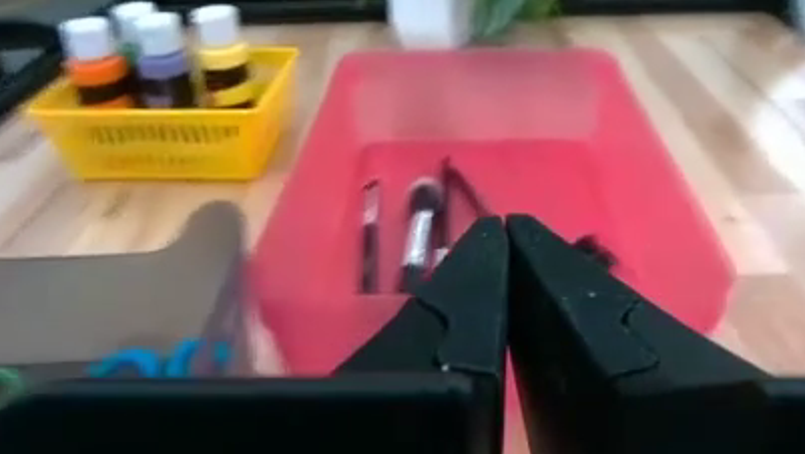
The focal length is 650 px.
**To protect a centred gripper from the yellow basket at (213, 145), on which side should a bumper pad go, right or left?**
left

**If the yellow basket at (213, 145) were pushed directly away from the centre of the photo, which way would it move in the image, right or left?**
left

